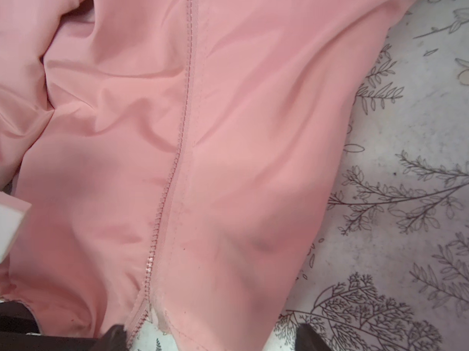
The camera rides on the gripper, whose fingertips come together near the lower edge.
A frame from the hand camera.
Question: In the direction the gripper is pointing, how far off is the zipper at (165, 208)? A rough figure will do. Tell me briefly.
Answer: The zipper at (165, 208) is 9 cm ahead.

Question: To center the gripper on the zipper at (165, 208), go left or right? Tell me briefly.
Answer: Easy: left.

